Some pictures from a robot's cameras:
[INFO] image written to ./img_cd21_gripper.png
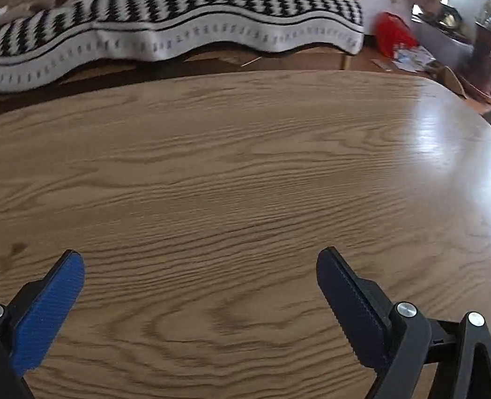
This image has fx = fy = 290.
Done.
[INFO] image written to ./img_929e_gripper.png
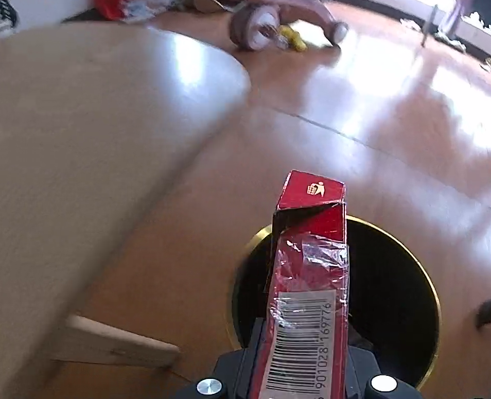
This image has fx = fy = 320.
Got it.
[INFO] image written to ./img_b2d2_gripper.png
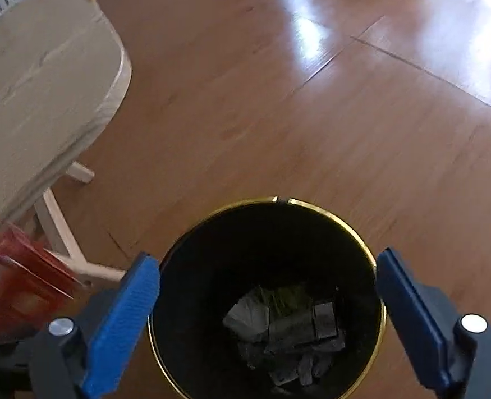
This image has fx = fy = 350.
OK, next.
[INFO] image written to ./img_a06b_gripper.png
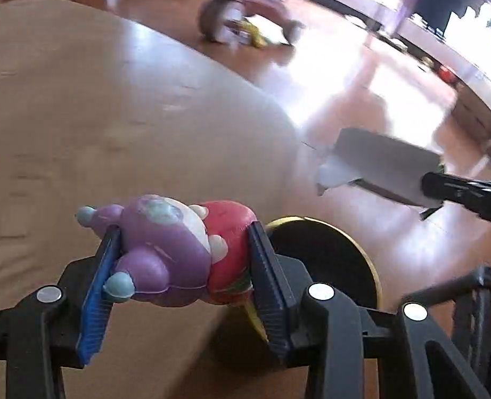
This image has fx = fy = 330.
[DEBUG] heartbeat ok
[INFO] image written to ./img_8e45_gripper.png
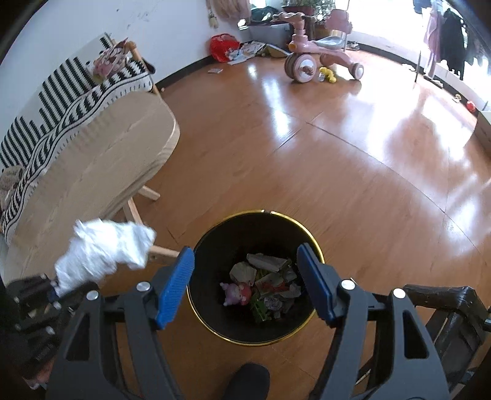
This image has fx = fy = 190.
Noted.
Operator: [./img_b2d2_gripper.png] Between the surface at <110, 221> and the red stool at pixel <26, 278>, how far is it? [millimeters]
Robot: approx. 590 mm
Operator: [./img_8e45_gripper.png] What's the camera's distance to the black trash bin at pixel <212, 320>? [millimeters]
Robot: approx. 287 mm
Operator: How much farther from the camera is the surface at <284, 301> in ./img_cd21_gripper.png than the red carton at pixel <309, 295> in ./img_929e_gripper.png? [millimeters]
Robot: 134 mm
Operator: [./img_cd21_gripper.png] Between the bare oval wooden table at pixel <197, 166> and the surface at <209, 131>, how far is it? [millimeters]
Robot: approx. 64 mm
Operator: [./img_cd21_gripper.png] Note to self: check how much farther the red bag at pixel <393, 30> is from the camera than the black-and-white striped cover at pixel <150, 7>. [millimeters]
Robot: approx. 1059 mm
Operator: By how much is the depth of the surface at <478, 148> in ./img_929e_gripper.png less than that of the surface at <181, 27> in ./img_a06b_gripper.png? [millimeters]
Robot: 402 mm
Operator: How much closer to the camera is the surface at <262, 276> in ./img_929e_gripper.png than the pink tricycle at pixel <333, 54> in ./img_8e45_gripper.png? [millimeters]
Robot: 549 mm
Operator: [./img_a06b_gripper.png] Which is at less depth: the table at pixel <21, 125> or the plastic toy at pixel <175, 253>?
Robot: the plastic toy
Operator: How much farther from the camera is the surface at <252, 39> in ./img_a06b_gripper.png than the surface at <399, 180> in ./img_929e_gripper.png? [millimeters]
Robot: 701 mm
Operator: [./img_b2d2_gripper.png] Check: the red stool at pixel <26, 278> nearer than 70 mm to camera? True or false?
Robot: false
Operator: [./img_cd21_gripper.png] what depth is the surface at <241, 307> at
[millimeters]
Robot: approx. 215 mm
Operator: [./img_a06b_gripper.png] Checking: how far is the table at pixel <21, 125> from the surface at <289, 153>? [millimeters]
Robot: approx. 258 mm
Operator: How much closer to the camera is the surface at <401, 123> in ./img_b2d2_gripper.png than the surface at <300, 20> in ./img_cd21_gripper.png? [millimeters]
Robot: 193 mm
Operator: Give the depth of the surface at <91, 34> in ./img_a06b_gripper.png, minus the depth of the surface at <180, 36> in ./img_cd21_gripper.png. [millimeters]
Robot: -413 mm
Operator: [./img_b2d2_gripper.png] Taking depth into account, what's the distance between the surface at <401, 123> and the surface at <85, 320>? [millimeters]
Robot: approx. 734 mm
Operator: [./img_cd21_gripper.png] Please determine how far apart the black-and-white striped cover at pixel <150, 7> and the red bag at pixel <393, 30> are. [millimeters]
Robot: approx. 1957 mm
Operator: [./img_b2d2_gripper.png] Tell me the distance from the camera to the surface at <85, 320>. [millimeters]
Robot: approx. 82 mm
